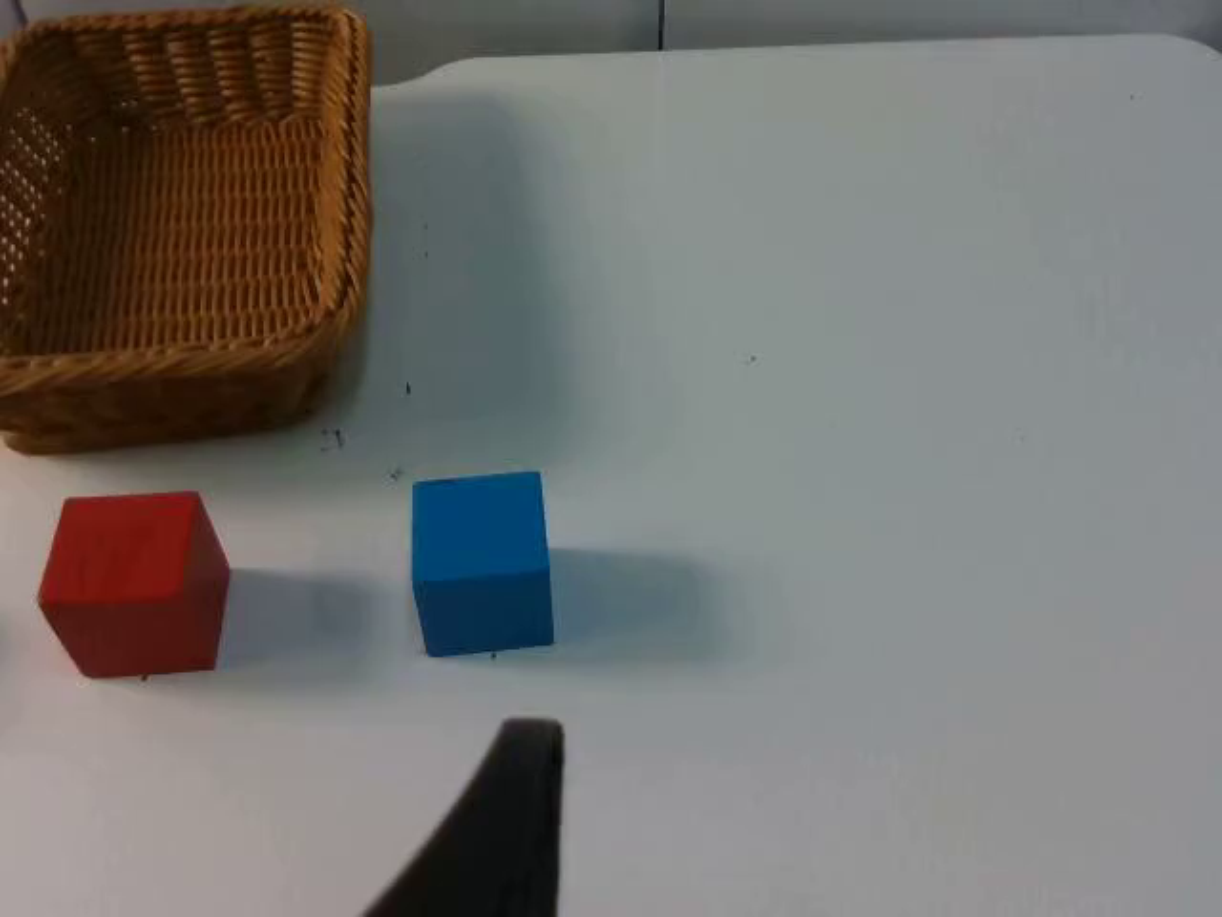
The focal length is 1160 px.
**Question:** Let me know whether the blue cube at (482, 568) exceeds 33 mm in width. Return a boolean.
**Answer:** true

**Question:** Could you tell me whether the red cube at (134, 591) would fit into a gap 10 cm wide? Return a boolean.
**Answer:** true

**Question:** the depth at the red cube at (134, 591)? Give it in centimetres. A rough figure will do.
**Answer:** 41 cm

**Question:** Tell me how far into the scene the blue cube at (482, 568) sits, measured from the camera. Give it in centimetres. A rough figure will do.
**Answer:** 42 cm

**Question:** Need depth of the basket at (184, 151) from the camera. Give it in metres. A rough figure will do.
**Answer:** 0.67 m

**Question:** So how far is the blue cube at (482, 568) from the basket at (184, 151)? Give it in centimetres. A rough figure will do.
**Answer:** 39 cm

